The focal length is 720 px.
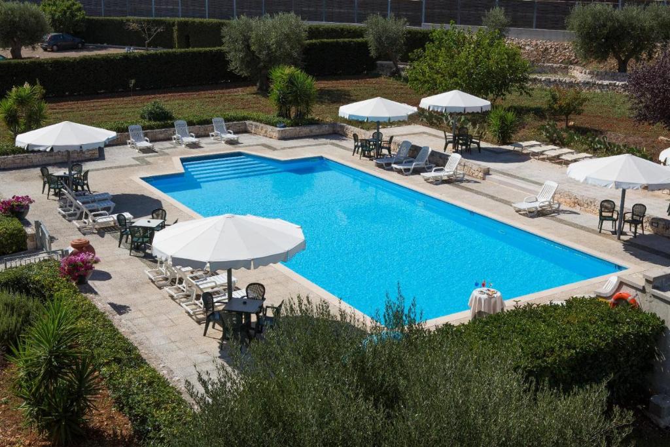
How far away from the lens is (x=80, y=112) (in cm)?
3097

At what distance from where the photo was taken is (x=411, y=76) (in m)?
30.1

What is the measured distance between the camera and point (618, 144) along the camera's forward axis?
80.8 feet

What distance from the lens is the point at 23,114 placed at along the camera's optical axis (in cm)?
2461

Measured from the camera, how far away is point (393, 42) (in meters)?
40.0

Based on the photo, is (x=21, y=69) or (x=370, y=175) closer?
(x=370, y=175)

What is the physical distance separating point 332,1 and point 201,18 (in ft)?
35.5

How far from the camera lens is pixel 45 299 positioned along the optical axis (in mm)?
13148

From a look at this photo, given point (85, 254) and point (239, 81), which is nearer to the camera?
point (85, 254)

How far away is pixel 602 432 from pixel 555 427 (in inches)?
26.5

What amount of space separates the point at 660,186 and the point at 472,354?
10627 millimetres

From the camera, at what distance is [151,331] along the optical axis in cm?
1266

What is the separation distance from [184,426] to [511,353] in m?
3.96

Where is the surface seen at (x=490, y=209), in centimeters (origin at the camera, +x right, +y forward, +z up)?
(441, 2030, 41)

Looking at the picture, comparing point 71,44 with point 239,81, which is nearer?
point 239,81

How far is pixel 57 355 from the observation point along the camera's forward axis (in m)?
9.62

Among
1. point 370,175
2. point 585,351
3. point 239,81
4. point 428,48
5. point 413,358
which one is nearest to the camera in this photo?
point 413,358

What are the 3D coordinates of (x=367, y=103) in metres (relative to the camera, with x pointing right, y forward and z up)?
(1.11, 24.58, 4.13)

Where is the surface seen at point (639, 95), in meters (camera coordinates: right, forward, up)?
(9.94, 23.36, 4.16)

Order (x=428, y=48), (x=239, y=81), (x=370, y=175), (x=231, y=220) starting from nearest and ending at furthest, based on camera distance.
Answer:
(x=231, y=220) → (x=370, y=175) → (x=428, y=48) → (x=239, y=81)

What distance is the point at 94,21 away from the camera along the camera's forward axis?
58.7 meters

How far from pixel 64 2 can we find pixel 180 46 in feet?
39.8

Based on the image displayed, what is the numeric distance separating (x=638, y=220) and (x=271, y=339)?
12.8 m
